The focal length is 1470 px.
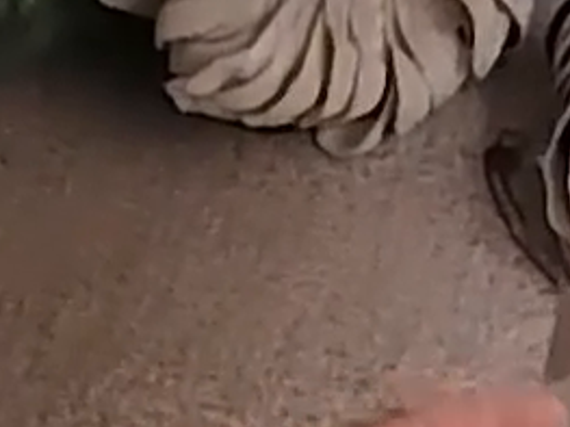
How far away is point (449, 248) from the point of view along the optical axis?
4.159 ft

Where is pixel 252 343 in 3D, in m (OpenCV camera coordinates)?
(-0.025, 0.101, 1.159)

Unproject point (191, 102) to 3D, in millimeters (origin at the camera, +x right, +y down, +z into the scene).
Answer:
(-80, -95, 1269)

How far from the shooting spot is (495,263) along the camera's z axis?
1.252m

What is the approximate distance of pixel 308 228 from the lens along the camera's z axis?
50.03 inches

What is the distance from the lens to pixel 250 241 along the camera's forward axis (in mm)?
1255

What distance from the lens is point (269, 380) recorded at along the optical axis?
1131 mm

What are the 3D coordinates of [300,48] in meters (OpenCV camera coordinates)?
(0.013, -0.141, 1.259)

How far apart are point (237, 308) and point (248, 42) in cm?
23.0

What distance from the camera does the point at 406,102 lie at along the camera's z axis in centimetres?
131.4

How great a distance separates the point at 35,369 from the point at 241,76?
299mm

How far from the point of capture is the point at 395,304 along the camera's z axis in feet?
3.955

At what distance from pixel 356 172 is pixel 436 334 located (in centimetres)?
21.2

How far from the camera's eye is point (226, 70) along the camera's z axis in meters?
1.238

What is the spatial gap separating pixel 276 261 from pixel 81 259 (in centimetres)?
16.2

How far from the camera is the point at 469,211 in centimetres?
131.2
